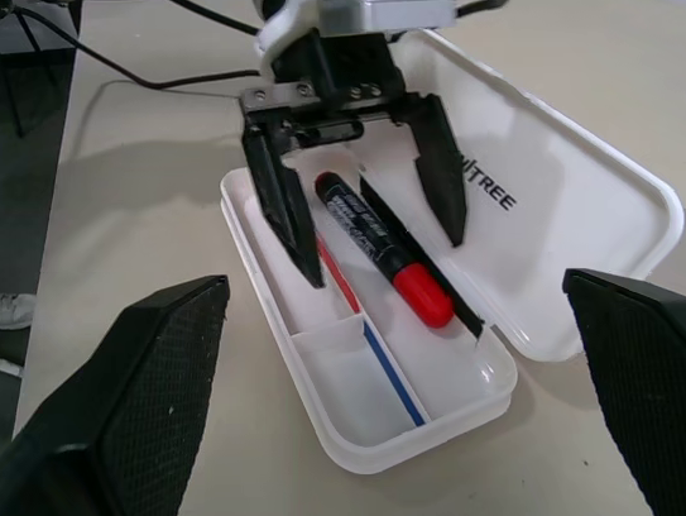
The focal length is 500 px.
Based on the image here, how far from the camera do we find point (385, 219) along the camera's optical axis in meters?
0.28

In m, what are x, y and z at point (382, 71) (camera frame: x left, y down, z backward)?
(-0.017, -0.080, -0.213)

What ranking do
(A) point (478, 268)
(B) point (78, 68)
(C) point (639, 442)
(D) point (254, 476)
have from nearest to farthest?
(C) point (639, 442), (D) point (254, 476), (A) point (478, 268), (B) point (78, 68)

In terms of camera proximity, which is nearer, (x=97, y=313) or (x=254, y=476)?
(x=254, y=476)

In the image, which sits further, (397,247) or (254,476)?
(397,247)

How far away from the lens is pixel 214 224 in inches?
11.74

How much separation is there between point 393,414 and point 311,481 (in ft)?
0.14

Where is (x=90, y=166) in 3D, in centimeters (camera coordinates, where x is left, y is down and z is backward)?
(17.0, -6.2, -34.1)

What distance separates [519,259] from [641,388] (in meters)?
0.15

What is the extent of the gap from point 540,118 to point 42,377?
0.812 feet

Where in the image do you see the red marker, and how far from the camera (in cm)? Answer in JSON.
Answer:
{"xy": [383, 252], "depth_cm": 25.5}

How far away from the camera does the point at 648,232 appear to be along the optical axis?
175 millimetres

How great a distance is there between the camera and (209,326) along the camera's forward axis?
0.301 ft

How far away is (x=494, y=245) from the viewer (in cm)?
23.1

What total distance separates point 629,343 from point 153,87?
0.43m

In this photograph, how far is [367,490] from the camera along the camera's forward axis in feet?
0.61

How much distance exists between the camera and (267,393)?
8.53 inches

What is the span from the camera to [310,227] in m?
0.21
